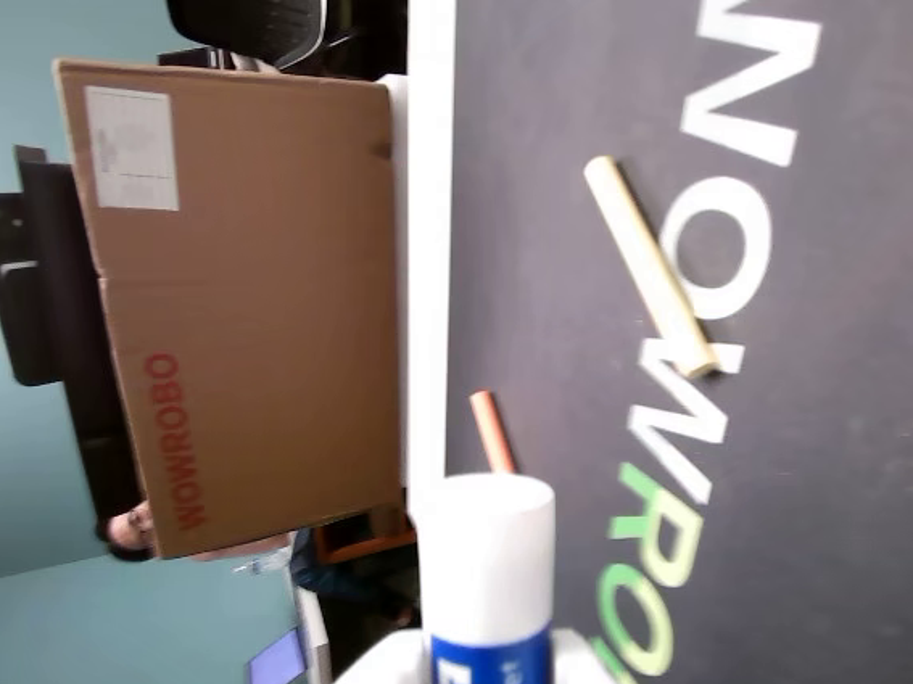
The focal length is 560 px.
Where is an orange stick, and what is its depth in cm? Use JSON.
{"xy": [493, 441], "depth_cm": 28.8}
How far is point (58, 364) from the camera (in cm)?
46.3
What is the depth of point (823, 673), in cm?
14.0
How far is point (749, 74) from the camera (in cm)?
14.0
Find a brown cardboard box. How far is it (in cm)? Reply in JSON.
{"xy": [235, 189], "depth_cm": 43.1}
